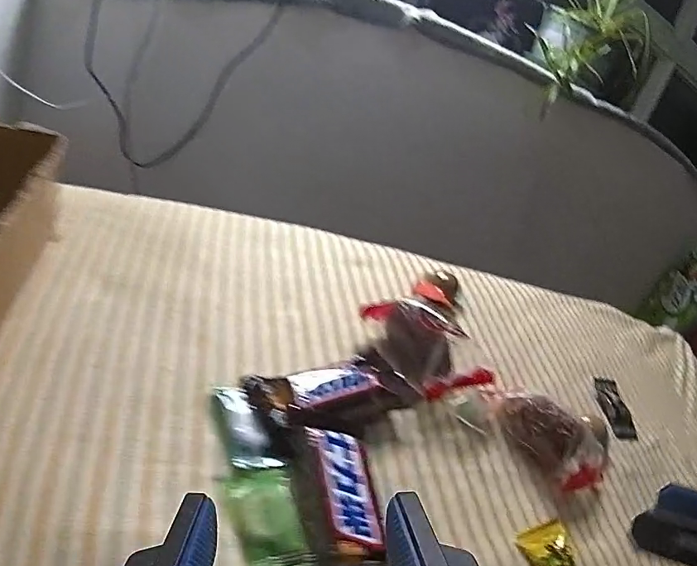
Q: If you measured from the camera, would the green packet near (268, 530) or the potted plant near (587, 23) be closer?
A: Pretty sure it's the green packet.
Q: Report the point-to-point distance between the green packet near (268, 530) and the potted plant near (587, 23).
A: 80.1 cm
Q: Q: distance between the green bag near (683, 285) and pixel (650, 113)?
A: 96.6 cm or so.
